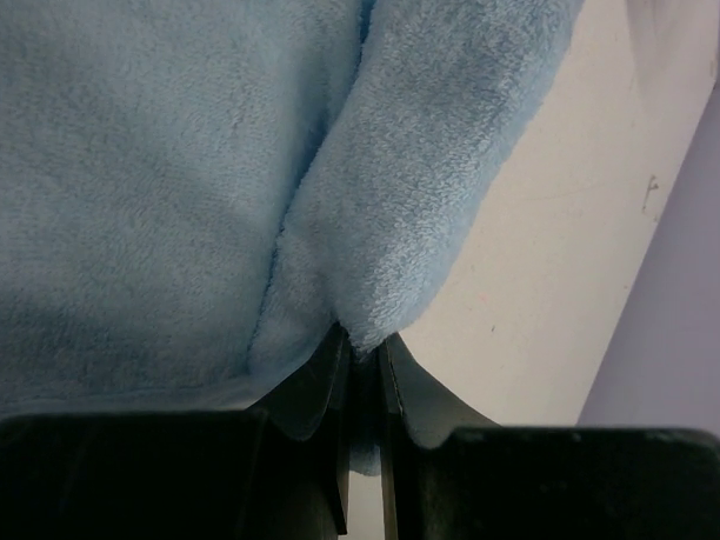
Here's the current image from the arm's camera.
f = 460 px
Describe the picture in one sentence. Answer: A dark two-fingered gripper pinches part of a light blue towel that lies on a pale, off-white surface.
Depth comparison between the pale blue towel at <160, 167> and the spot at pixel <711, 195>: which is farther? Use a full sentence. Answer: Of the pale blue towel at <160, 167> and the spot at pixel <711, 195>, the more distant from the viewpoint is the spot at pixel <711, 195>.
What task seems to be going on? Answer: Handling a towel, perhaps folding it
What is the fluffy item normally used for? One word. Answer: Drying
Do you think the spot at pixel <513, 334> or the spot at pixel <652, 220> is closer to the camera? Use a full sentence. Answer: In this photo, of the spot at pixel <513, 334> and the spot at pixel <652, 220>, the one closer to the camera is the spot at pixel <513, 334>.
Report the depth value at the spot at pixel <306, 160>. Roughly is fine. Use a full sentence. Answer: The estimated depth of the spot at pixel <306, 160> from the camera is 17 cm.
